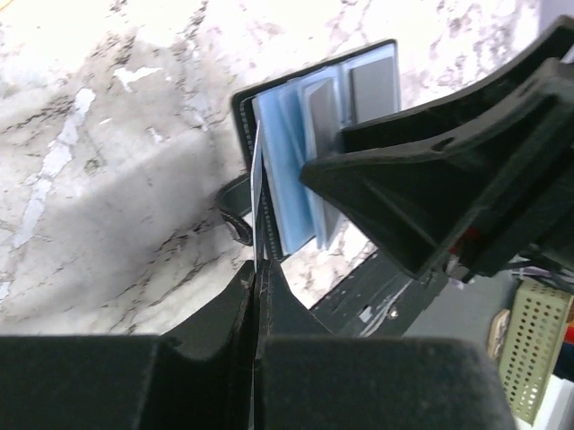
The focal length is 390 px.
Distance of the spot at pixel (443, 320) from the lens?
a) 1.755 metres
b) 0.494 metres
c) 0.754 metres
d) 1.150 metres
b) 0.494 metres
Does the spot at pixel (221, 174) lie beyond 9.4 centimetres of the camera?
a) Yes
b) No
a) Yes
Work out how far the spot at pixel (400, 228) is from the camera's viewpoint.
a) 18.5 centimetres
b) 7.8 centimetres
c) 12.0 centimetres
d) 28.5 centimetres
a) 18.5 centimetres
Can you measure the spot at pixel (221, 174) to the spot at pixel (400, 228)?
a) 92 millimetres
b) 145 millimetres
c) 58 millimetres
a) 92 millimetres
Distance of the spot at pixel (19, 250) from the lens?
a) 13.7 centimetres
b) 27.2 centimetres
a) 13.7 centimetres
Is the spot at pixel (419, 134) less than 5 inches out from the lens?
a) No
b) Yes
a) No
